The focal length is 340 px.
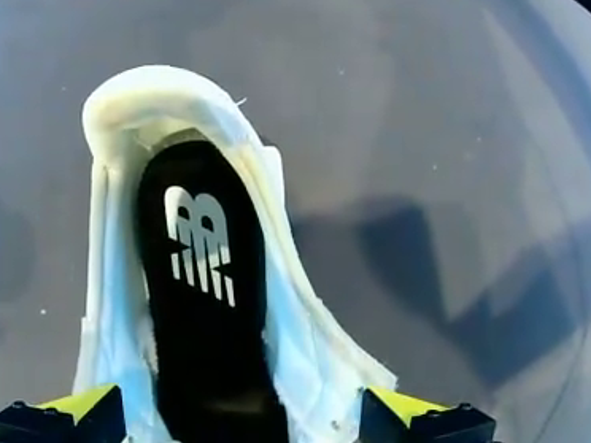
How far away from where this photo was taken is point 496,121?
0.232 m

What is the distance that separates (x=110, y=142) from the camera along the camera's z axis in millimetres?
94

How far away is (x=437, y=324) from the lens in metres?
0.214

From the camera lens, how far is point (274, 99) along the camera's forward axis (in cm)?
20.6

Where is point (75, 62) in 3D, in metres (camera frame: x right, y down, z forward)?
(-0.153, -0.124, 0.188)

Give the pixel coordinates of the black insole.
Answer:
(207, 302)

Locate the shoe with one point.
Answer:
(113, 240)

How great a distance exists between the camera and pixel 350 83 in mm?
214

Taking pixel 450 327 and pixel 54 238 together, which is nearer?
pixel 54 238

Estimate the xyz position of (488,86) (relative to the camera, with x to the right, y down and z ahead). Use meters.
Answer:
(0.165, -0.117, 0.234)

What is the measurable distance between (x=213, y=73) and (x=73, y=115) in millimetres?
100

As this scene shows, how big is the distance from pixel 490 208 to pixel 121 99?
24.4cm

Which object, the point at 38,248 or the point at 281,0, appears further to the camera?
the point at 281,0

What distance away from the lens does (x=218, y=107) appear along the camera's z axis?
0.094 m

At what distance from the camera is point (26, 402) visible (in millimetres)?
166

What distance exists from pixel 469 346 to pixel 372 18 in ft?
0.839

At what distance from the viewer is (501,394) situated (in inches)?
8.74

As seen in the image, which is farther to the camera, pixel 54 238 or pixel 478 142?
pixel 478 142

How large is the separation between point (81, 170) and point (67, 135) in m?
0.030
